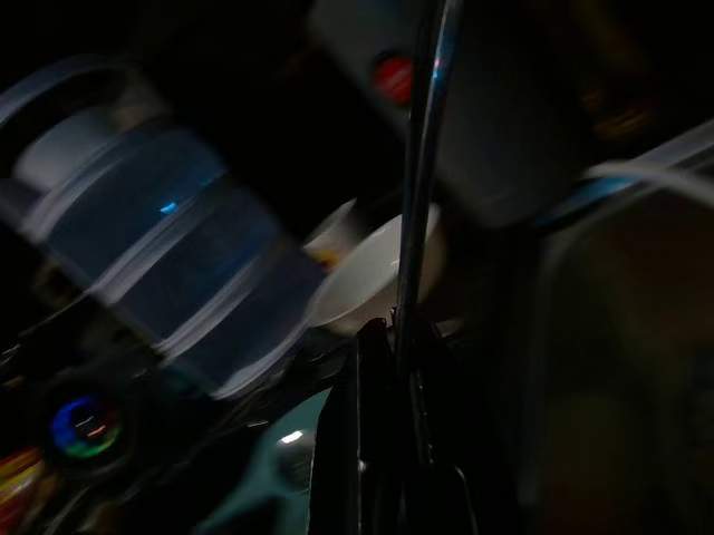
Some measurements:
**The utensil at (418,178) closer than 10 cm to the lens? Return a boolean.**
True

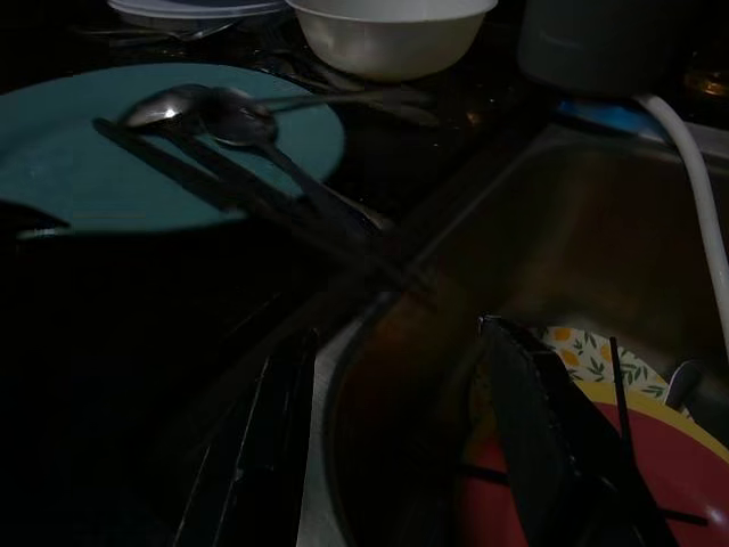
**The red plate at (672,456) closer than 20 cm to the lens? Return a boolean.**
False

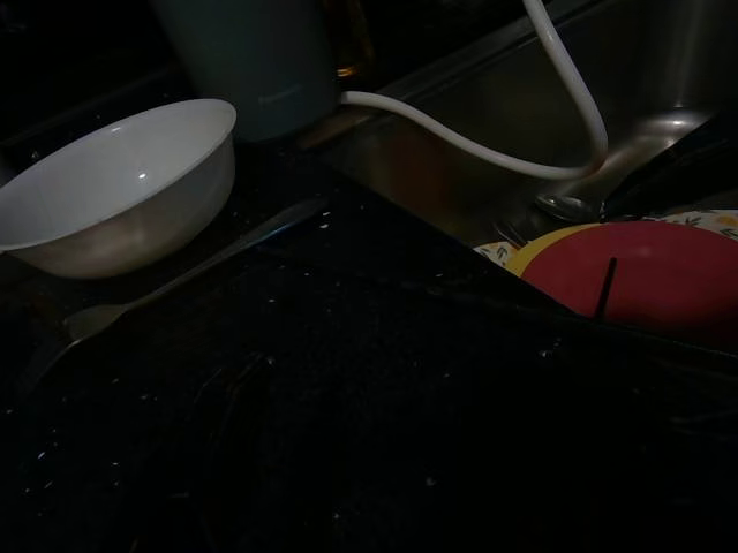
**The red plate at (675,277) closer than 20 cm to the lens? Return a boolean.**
False

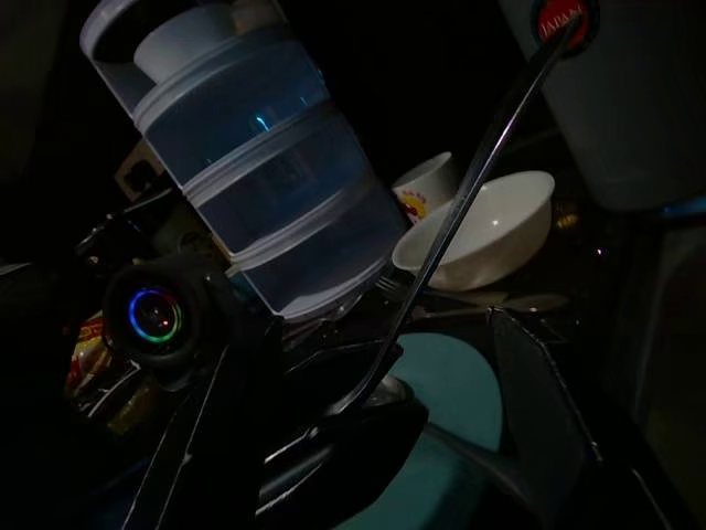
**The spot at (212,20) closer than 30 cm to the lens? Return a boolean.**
False

